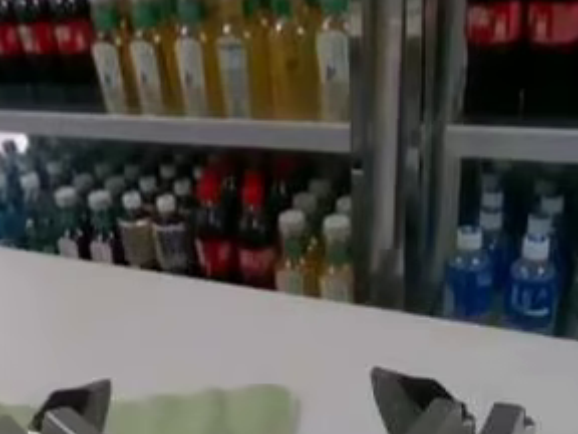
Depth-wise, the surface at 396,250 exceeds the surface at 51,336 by 20.0 in.
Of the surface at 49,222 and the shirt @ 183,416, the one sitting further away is the surface at 49,222.
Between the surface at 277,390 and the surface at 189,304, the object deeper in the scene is the surface at 189,304.
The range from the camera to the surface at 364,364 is 13.2 in.
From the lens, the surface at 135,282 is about 16.7 in away.
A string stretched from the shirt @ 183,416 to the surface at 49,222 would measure 37.7 in.
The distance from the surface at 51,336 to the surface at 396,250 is 22.8 in.
